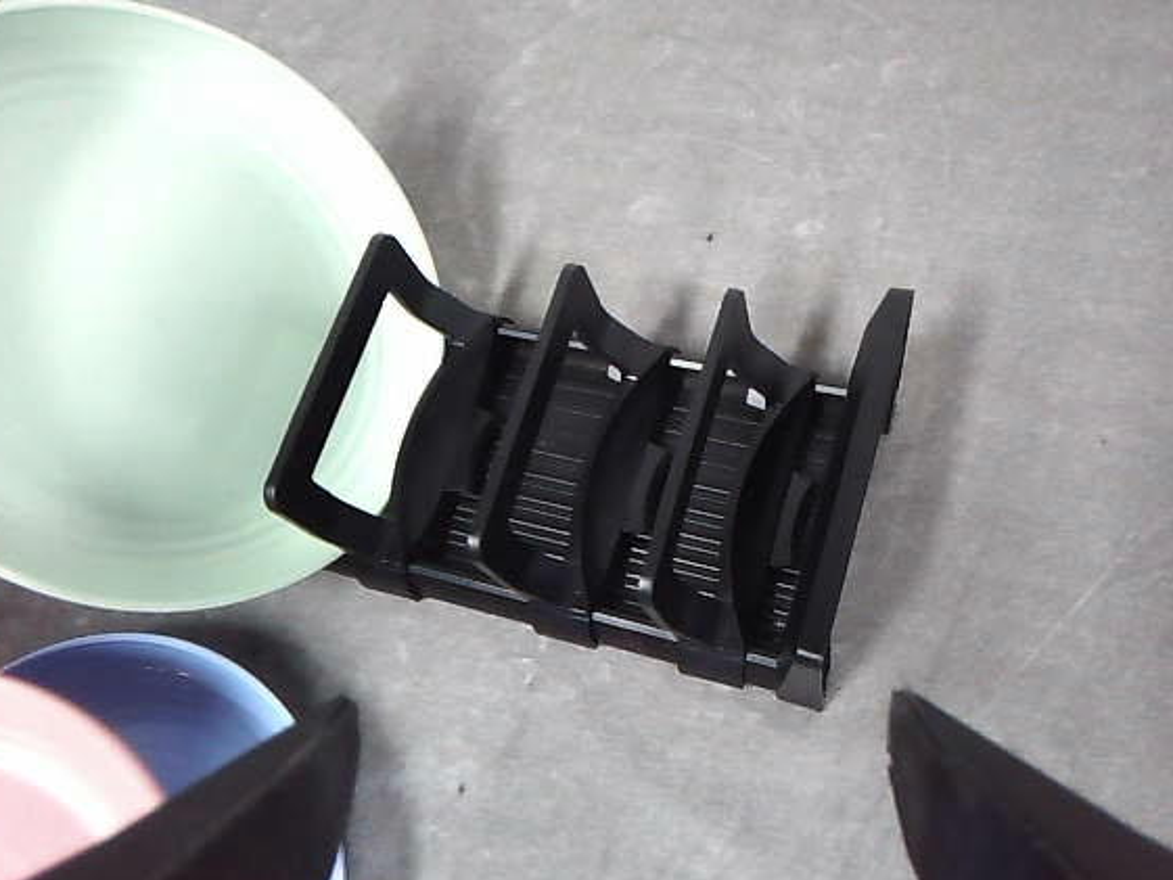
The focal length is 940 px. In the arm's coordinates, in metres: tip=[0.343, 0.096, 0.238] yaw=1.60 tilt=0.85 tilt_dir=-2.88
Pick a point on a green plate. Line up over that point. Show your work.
Green plate: at (126, 293)
Going straight down, the gripper lands at: (776, 861)
Gap right in the picture ≈ -0.202 m
Gap up in the picture ≈ 0.176 m
Picture right, in the arm's axes = (cos(yaw), sin(yaw)) = (cos(1.60), sin(1.60)) = (-0.029, 1.000)
Picture up, in the arm's axes = (-sin(yaw), cos(yaw)) = (-1.000, -0.029)
Move = gap right * picture right + gap up * picture up = -0.202 * (-0.029, 1.000) + 0.176 * (-1.000, -0.029) = (-0.170, -0.207) m
Target = tip + move = (0.343, 0.096) + (-0.170, -0.207) = (0.173, -0.111) m
Length of the move = sqrt((-0.170)^2 + (-0.207)^2) = 0.268 m
Lined up before the move (within 0.02 m)? 0.268 >= 0.02, so no
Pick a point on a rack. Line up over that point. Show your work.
Rack: at (630, 492)
Going straight down, the gripper lands at: (776, 861)
Gap right in the picture ≈ -0.042 m
Gap up in the picture ≈ 0.124 m
Picture right, in the arm's axes = (cos(yaw), sin(yaw)) = (cos(1.60), sin(1.60)) = (-0.029, 1.000)
Picture up, in the arm's axes = (-sin(yaw), cos(yaw)) = (-1.000, -0.029)
Move = gap right * picture right + gap up * picture up = -0.042 * (-0.029, 1.000) + 0.124 * (-1.000, -0.029) = (-0.123, -0.046) m
Target = tip + move = (0.343, 0.096) + (-0.123, -0.046) = (0.220, 0.050) m
Length of the move = sqrt((-0.123)^2 + (-0.046)^2) = 0.131 m
Lined up before the move (within 0.02 m)? 0.131 >= 0.02, so no
